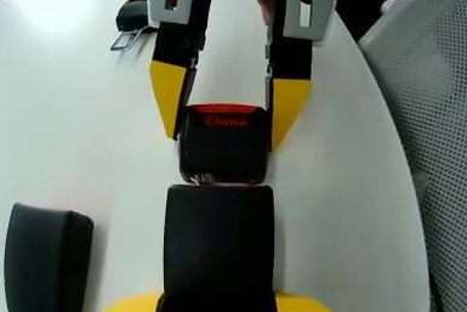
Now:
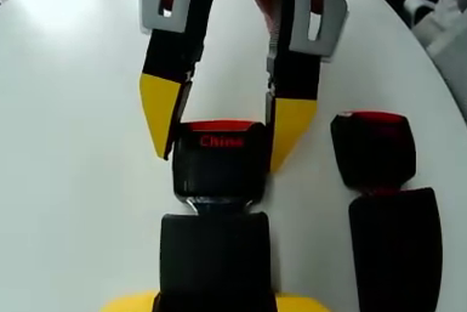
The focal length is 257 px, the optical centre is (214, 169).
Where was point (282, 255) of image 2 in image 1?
[112, 234]
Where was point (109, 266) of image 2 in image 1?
[2, 230]
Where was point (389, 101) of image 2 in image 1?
hidden
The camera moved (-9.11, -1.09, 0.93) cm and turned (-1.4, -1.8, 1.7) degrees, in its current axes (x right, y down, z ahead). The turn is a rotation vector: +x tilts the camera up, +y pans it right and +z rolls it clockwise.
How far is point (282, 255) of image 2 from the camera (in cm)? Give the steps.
Same point in image 1: (112, 234)
Lens distortion: too large to triangulate
Estimated depth ≈ 13.2 cm
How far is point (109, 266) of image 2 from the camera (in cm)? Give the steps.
Same point in image 1: (2, 230)
Lens distortion: too large to triangulate
Estimated depth ≈ 13.6 cm
